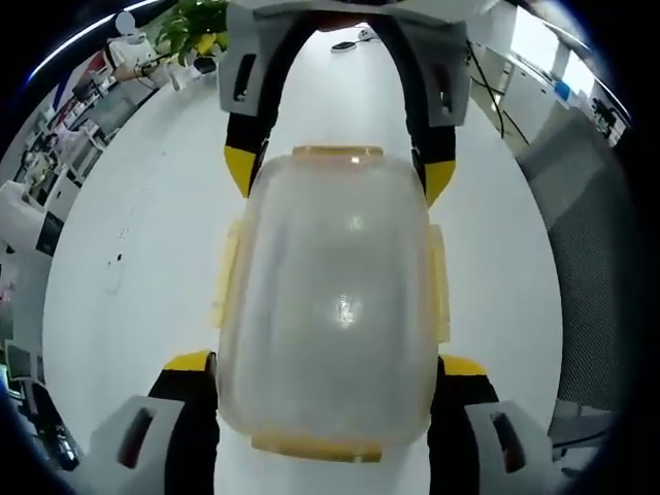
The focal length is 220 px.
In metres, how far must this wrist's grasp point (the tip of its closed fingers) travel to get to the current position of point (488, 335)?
0.147

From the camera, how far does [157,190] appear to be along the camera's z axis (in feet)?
0.814

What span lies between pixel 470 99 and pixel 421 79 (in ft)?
1.391

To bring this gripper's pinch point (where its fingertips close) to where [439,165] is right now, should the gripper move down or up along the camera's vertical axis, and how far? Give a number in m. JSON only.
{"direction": "up", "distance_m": 0.100}

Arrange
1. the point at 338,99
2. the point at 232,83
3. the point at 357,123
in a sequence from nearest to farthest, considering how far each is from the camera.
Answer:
the point at 232,83 < the point at 357,123 < the point at 338,99

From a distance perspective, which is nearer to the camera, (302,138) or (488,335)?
(488,335)

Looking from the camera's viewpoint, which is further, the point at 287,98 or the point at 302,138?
the point at 287,98

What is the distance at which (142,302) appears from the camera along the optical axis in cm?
18.1

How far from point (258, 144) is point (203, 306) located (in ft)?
0.496

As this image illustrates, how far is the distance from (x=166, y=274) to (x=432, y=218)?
0.283 m

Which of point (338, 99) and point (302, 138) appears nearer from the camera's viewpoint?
point (302, 138)

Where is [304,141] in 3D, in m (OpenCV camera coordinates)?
(-0.028, -0.140, 0.246)

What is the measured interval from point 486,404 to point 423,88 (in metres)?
0.132

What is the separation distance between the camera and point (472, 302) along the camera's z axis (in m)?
0.156

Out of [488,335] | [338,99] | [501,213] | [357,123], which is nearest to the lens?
[488,335]

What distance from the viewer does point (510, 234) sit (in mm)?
176

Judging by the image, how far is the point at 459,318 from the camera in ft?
0.503

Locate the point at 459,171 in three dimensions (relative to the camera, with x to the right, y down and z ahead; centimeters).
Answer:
(15.7, -9.9, 21.2)

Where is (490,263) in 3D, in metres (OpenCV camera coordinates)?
(0.157, 0.009, 0.167)

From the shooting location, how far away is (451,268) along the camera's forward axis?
170mm

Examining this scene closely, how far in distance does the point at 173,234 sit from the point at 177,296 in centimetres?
7.8

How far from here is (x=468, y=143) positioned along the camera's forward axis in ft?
0.763

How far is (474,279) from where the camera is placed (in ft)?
0.537

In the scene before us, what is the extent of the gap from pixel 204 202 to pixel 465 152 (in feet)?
1.108

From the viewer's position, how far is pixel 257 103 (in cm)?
8.2

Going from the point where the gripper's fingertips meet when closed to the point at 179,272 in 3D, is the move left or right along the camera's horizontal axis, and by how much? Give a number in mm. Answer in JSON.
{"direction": "left", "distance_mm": 152}

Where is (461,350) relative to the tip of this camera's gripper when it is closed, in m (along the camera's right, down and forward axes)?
(0.113, 0.028, 0.018)
